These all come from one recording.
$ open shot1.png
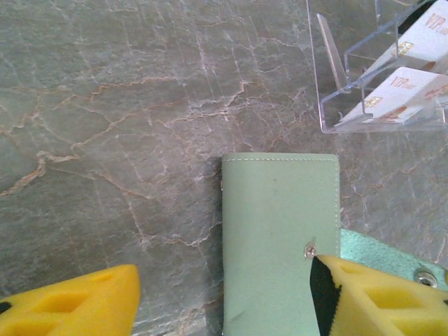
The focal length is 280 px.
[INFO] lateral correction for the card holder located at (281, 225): Right
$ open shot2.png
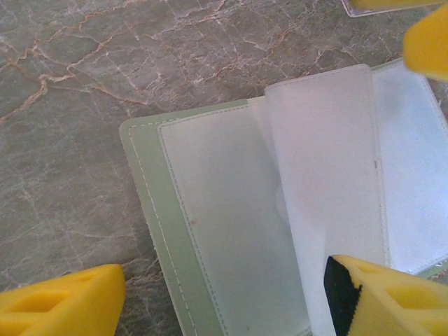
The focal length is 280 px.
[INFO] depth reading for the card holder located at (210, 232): 0.11 meters
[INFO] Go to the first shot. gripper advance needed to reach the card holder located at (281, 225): 0.04 meters
